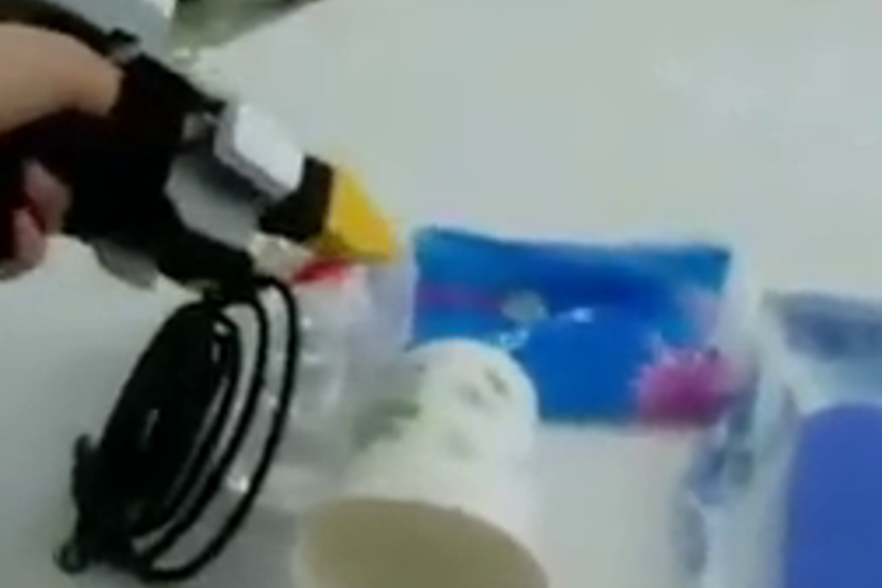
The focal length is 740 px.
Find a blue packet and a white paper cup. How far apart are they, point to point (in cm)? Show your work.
Blue packet: at (614, 320), depth ~ 28.5 cm
White paper cup: at (418, 558), depth ~ 18.1 cm
Gap across the image ~ 9.7 cm
Depth gap = 28.5 - 18.1 = 10.4 cm
Distance = sqrt(gap across the image**2 + depth gap**2) = sqrt(9.7**2 + 10.4**2) = 14.2 cm
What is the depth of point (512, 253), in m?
0.303
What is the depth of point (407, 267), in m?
0.295
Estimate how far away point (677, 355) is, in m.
0.265
